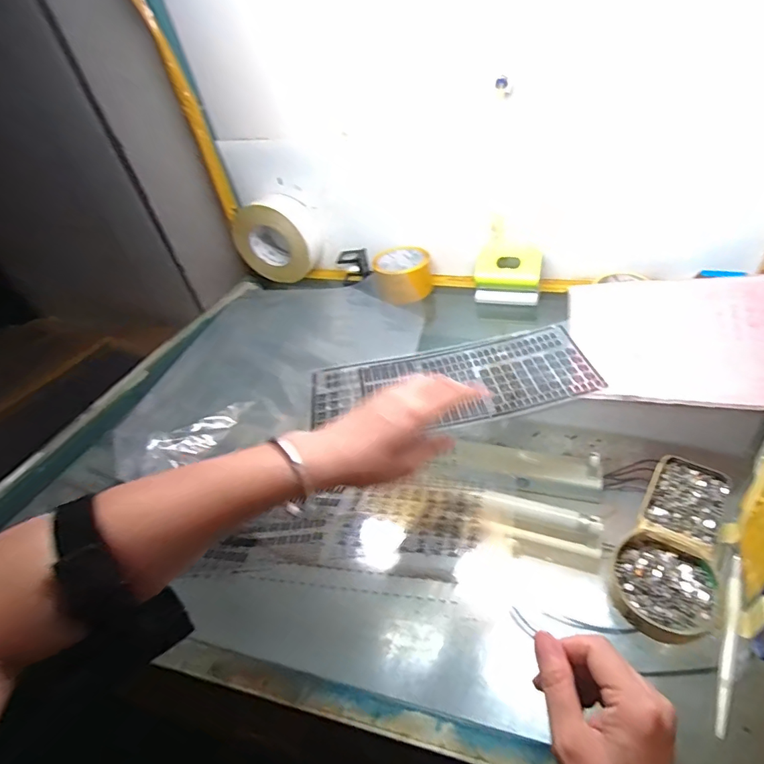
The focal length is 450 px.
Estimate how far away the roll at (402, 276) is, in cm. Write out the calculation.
Edges: (372, 275), (433, 275)
True size parallel to the image plane: about 10.3 cm
Size in pixels = 433 - 372 = 61 px
Depth = focal length * true size / size in pixels = 450 * 10.3 / 61 = 76.0 cm
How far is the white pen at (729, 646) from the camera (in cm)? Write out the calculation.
Edges: (736, 554), (722, 738)
True size parallel to the image plane: about 13.6 cm
Size in pixels = sqrt((736 - 722)^2 + (738 - 554)^2) = 185 px
Depth = focal length * true size / size in pixels = 450 * 13.6 / 185 = 33.1 cm
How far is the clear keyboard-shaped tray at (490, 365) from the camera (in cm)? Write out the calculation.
Edges: (310, 417), (591, 363)
True size parallel to the image plane: about 36.5 cm
Size in pixels = sqrt((591 - 310)^2 + (417 - 363)^2) = 286 px
Depth = focal length * true size / size in pixels = 450 * 36.5 / 286 = 57.4 cm
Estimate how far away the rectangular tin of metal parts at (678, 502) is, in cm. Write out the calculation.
Edges: (719, 472), (688, 553)
True size parallel to the image plane: about 7.8 cm
Size in pixels = sqrt((719 - 688)^2 + (553 - 472)^2) = 87 px
Depth = focal length * true size / size in pixels = 450 * 7.8 / 87 = 40.3 cm
